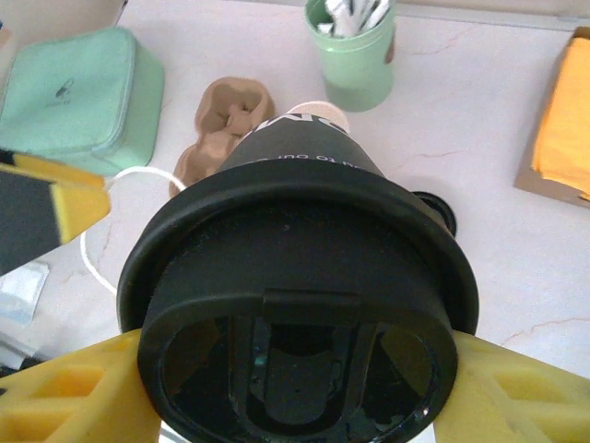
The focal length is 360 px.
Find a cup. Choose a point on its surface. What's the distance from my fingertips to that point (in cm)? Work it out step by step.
Where the fingertips would meet: at (298, 351), depth ≈ 9.4 cm
Cup: at (357, 66), depth ≈ 45.7 cm
Ahead = object depth - fingertip depth = 45.7 - 9.4 = 36.3 cm
Right of the fingertips ≈ 8.0 cm
Down from the fingertips ≈ -22.9 cm
Straight-line distance = sqrt(ahead^2 + right^2 + down^2) = sqrt(36.3^2 + 8.0^2 + (-22.9)^2) = 43.7 cm
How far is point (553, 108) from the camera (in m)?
0.440
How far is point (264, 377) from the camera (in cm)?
7.8
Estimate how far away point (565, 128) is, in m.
0.440
